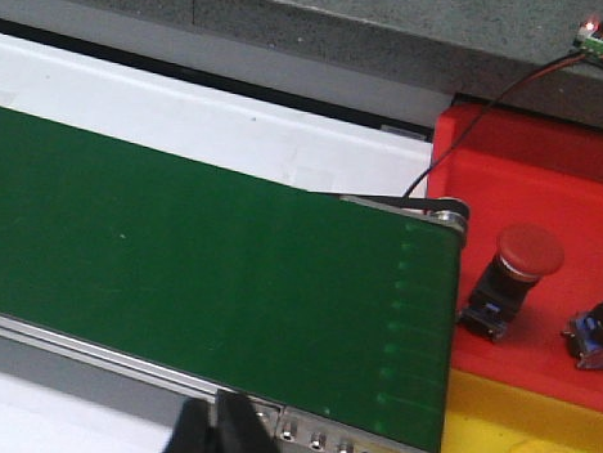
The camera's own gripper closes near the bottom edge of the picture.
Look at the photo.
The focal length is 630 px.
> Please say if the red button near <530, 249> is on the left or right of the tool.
right
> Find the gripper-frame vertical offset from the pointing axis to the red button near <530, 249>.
Down by 4.5 centimetres
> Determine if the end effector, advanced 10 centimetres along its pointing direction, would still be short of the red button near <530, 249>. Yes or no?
Yes
